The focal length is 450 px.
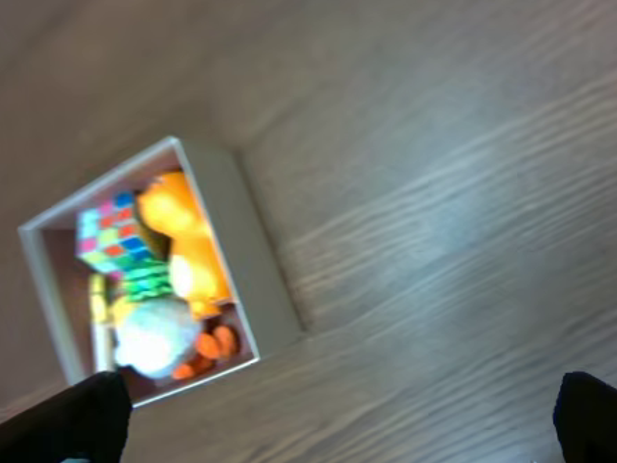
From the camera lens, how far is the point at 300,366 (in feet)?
1.415

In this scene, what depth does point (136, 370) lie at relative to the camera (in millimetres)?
457

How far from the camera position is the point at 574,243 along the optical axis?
34.1cm

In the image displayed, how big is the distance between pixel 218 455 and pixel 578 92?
47.5cm

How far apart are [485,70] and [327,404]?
32.8 centimetres

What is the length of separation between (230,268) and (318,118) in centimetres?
16.4

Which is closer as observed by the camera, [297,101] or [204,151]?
[204,151]

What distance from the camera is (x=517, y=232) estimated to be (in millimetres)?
357

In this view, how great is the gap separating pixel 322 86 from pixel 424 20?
107 millimetres

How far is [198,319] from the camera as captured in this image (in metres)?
0.419

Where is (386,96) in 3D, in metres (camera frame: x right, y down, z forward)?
(0.070, -0.120, 0.397)

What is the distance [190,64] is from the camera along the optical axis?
476 mm

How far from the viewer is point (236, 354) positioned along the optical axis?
45.0 centimetres

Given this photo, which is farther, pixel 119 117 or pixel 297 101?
pixel 119 117

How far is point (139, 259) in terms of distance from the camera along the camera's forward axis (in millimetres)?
433

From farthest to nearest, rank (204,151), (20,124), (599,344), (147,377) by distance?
(20,124) > (147,377) > (204,151) > (599,344)

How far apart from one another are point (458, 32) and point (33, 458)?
15.83 inches

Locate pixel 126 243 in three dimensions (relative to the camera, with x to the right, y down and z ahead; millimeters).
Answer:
(-163, 11, 417)

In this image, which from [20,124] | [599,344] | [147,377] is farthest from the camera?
[20,124]

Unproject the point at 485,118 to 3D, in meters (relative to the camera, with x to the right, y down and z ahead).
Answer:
(0.148, -0.094, 0.365)

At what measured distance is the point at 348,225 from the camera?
41.1 cm

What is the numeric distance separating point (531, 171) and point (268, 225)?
0.789ft

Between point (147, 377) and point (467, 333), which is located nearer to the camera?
point (467, 333)
